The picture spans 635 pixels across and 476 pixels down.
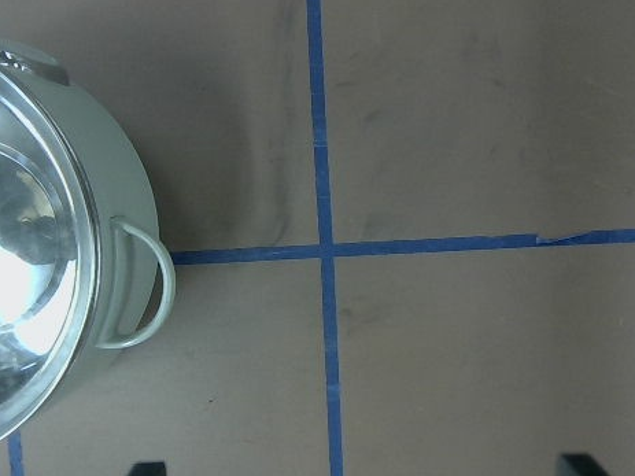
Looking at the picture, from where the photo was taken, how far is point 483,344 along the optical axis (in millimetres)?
471

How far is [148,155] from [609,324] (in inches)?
14.19

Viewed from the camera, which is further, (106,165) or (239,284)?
(239,284)

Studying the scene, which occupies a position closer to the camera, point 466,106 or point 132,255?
point 132,255

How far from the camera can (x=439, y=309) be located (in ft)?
1.539

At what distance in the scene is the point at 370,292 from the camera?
0.469 meters

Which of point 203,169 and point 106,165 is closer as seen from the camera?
point 106,165

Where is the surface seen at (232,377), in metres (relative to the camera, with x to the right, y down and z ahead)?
(-0.064, 0.105, 0.475)

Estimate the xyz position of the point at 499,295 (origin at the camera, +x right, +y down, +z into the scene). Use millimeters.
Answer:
(134, 42, 468)

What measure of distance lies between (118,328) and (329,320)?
0.159m

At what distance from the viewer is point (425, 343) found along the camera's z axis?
47.1cm

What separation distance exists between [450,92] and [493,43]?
0.046 meters

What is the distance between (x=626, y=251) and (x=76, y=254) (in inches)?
14.81

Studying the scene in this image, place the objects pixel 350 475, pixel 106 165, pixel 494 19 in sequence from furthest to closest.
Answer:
pixel 350 475, pixel 494 19, pixel 106 165

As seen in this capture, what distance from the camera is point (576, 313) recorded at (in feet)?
1.537

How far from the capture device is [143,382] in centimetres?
47.6

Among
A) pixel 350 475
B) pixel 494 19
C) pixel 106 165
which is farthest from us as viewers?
pixel 350 475

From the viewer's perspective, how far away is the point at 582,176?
18.09 inches

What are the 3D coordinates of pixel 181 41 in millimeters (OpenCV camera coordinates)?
(-97, -141, 453)

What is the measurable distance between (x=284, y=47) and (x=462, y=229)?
18.5 cm

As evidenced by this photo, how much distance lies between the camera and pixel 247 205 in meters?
0.464

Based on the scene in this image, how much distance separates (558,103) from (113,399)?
15.51 inches

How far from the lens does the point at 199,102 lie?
45.7 centimetres
